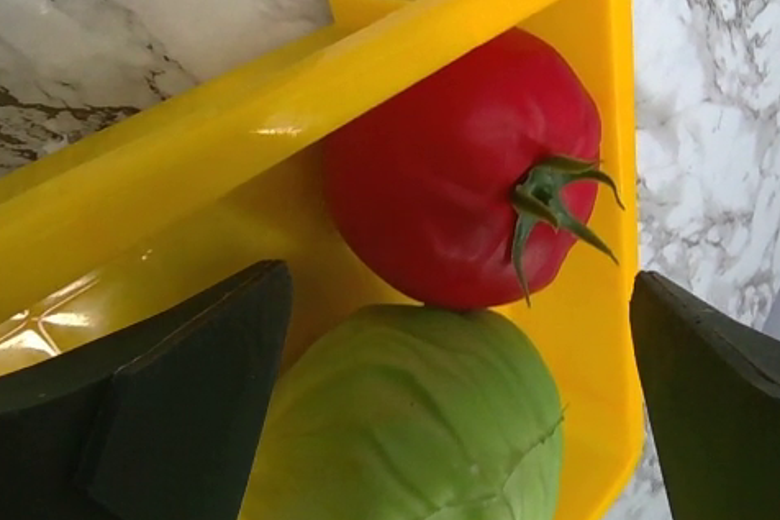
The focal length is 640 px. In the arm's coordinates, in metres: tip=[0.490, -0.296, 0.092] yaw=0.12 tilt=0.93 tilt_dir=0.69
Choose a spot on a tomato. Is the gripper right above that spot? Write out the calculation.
Tomato: at (461, 187)
Going straight down, the gripper lands at: (411, 264)
Offset right in the image ~ 0.009 m
Offset up in the image ~ 0.021 m
Image right, in the arm's axes = (cos(yaw), sin(yaw)) = (cos(0.12), sin(0.12)) = (0.993, 0.120)
Image up, in the arm's axes = (-sin(yaw), cos(yaw)) = (-0.120, 0.993)
Move = offset right * image right + offset up * image up = 0.009 * (0.993, 0.120) + 0.021 * (-0.120, 0.993) = (0.006, 0.022) m
New position = tip + move = (0.490, -0.296) + (0.006, 0.022) = (0.496, -0.274) m
Distance to move = sqrt(0.006**2 + 0.022**2) = 0.023 m
Lined up (within 0.02 m)? 0.023 >= 0.02, so no
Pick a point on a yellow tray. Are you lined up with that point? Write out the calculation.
Yellow tray: at (104, 233)
Going straight down, the gripper lands at: (411, 264)
Offset right in the image ~ -0.065 m
Offset up in the image ~ 0.036 m
Image right, in the arm's axes = (cos(yaw), sin(yaw)) = (cos(0.12), sin(0.12)) = (0.993, 0.120)
Image up, in the arm's axes = (-sin(yaw), cos(yaw)) = (-0.120, 0.993)
Move = offset right * image right + offset up * image up = -0.065 * (0.993, 0.120) + 0.036 * (-0.120, 0.993) = (-0.069, 0.028) m
New position = tip + move = (0.490, -0.296) + (-0.069, 0.028) = (0.421, -0.268) m
Distance to move = sqrt((-0.069)**2 + 0.028**2) = 0.074 m
Lined up (within 0.02 m)? 0.074 >= 0.02, so no
